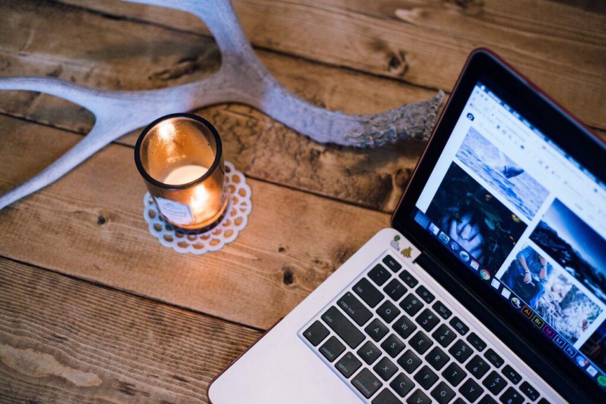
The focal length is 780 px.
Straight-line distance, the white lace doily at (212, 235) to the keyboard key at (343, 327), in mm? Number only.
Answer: 163
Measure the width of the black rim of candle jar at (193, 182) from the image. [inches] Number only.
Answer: 3.0
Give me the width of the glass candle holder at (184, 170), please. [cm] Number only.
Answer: 7.2
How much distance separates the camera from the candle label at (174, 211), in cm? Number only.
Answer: 69.0
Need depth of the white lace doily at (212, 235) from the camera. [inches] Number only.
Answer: 29.2
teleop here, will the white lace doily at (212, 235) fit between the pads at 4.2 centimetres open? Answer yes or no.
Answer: No.
